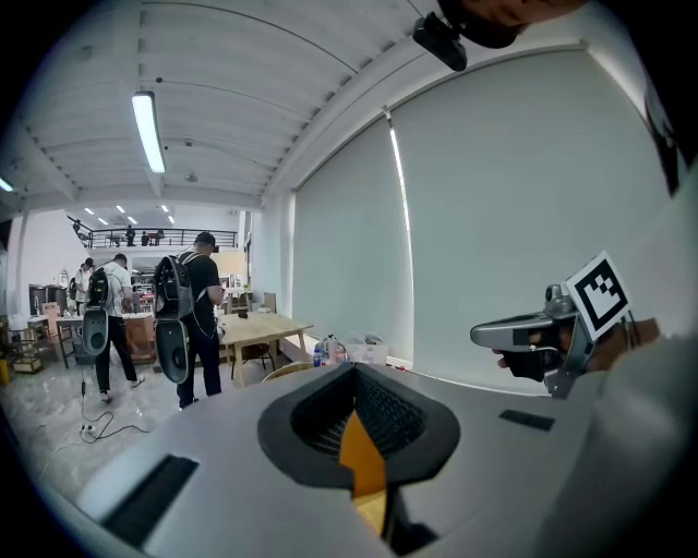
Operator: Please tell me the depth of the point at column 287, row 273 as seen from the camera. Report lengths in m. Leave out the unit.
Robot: 2.27
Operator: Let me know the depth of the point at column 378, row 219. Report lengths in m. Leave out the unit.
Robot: 1.22
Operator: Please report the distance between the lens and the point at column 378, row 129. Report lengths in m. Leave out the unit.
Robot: 1.14
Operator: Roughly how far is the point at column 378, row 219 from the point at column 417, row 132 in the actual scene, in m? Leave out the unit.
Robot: 0.73
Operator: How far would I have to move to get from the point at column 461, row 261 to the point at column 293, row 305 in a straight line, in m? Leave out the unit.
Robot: 2.16
